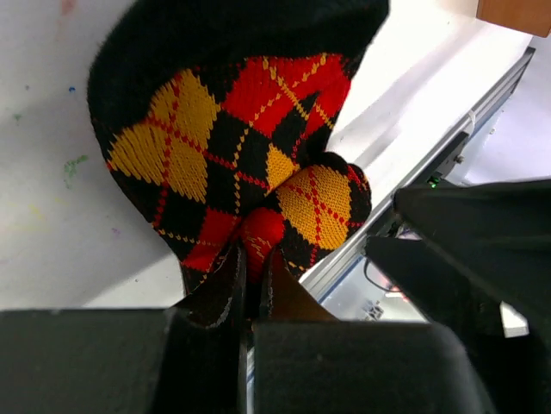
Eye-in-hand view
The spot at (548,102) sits 507 millimeters from the camera.
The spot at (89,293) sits 119 millimeters from the camera.
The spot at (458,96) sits 326 millimeters from the camera.
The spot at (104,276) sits 119 millimeters from the camera.
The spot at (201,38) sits 83 millimeters from the camera.
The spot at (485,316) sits 185 millimeters from the camera.
